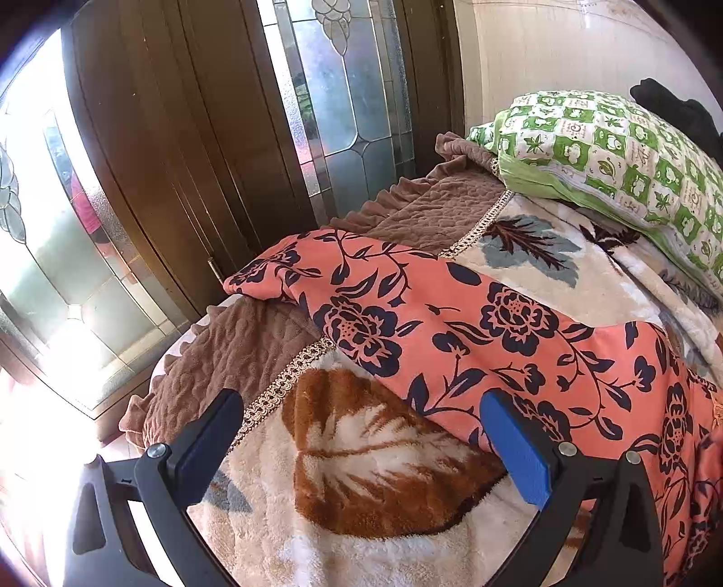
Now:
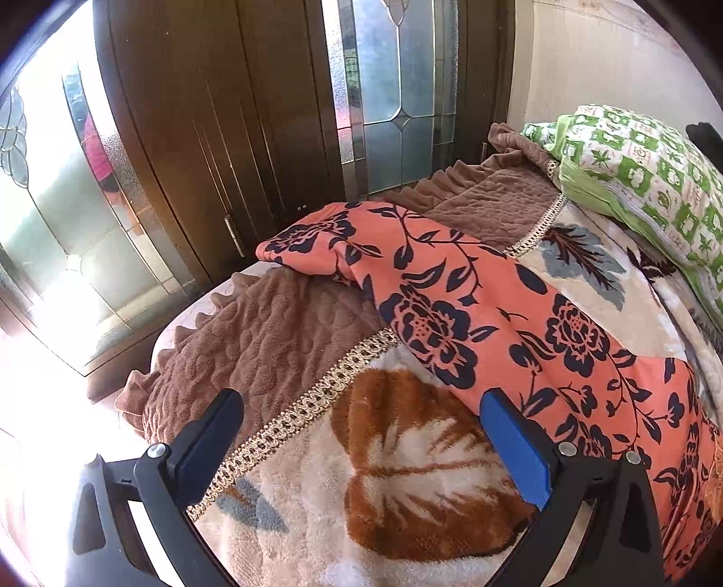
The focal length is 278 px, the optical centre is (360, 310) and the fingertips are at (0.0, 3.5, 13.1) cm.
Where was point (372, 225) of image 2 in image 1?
[315, 250]
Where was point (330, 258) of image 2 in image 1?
[276, 284]
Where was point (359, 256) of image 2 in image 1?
[297, 278]
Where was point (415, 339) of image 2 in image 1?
[342, 339]
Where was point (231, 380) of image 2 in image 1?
[207, 390]
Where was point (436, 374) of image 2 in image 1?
[363, 367]
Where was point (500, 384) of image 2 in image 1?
[424, 369]
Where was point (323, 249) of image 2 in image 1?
[271, 277]
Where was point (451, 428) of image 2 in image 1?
[380, 412]
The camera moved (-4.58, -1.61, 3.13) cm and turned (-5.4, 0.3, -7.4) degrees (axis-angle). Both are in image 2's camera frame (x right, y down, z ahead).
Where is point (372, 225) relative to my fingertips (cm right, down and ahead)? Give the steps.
Same point in image 1: (315, 250)
Lens distortion: small
With the camera's turn undone = (315, 250) rotated by (5.4, -0.3, 7.4) degrees = (322, 216)
Shift in x = 322 - 372 = -50 px
Pixels from centre = 322 - 360 = -38 px
Depth = (focal length × move right - pixels from centre × move ahead) / shift = (278 × (-4.58) - (-38) × 3.13) / (-50) = (-1273.24 - (-118.94)) / (-50) = -1154.3 / (-50) = 23.1 cm
Right of the camera ≈ 1.0 cm
Down from the camera ≈ -7.3 cm
Offset = (right, down, depth) - fingertips = (1.0, -7.3, 23.1) - (0.0, 3.5, 13.1) = (1.0, -10.8, 10.0) cm
Between the fingers? no
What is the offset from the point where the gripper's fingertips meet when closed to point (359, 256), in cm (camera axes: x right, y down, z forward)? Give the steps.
Same point in image 1: (297, 278)
Lens distortion: small
With the camera's turn undone = (297, 278) rotated by (5.4, -0.3, 7.4) degrees = (301, 243)
Shift in x = 301 - 359 = -58 px
Pixels from centre = 301 - 360 = -59 px
Depth = (focal length × move right - pixels from centre × move ahead) / shift = (278 × (-4.58) - (-59) × 3.13) / (-58) = (-1273.24 - (-184.67)) / (-58) = -1088.57 / (-58) = 18.8 cm
Right of the camera = (x - centre x) × depth / focal length = (359 - 360) × 18.8 / 278 = -0.1 cm
Down from the camera = (y - centre y) × depth / focal length = (256 - 310) × 18.8 / 278 = -3.7 cm
Offset = (right, down, depth) - fingertips = (-0.1, -3.7, 18.8) - (0.0, 3.5, 13.1) = (-0.1, -7.2, 5.7) cm
Between the fingers? no
